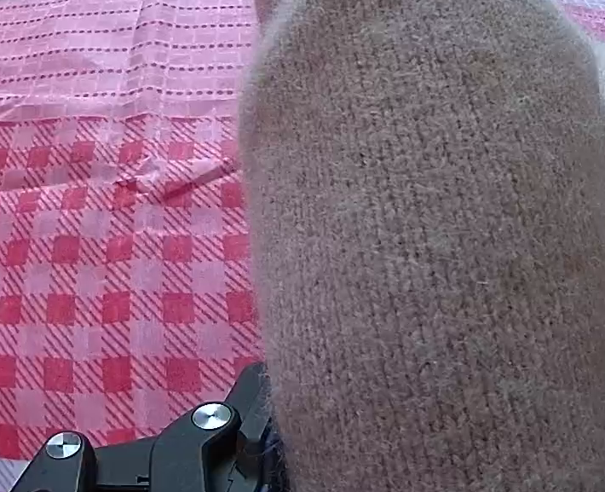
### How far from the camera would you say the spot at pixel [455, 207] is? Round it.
About 0.08 meters from the camera.

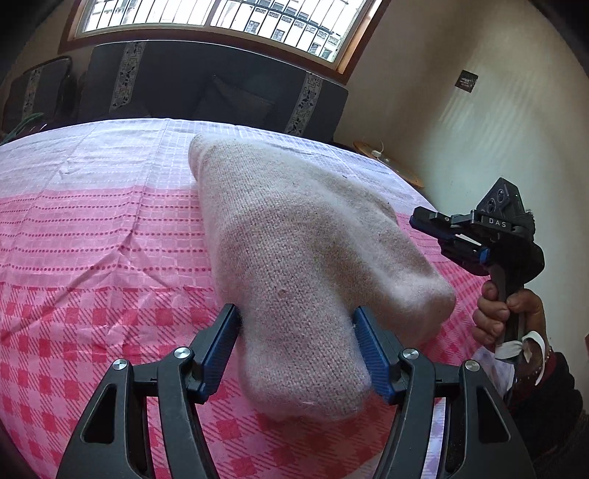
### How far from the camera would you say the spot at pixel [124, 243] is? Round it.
About 0.15 meters from the camera.

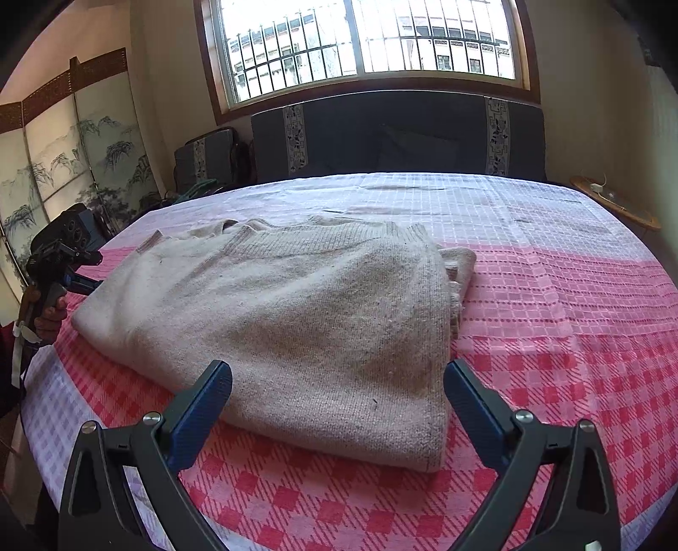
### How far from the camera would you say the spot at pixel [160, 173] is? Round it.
About 1.68 meters from the camera.

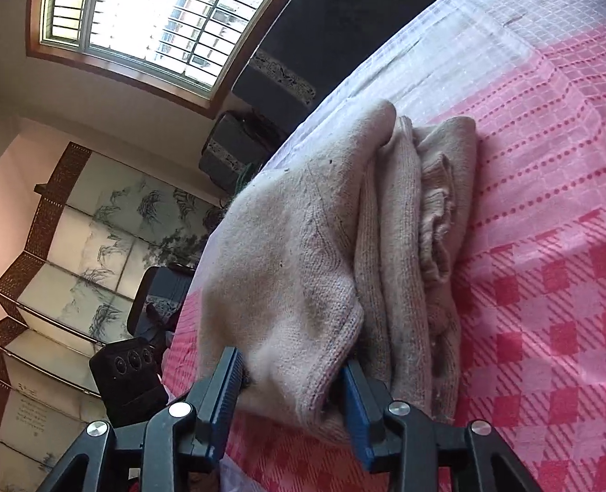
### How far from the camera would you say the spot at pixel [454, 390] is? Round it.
About 0.10 meters from the camera.

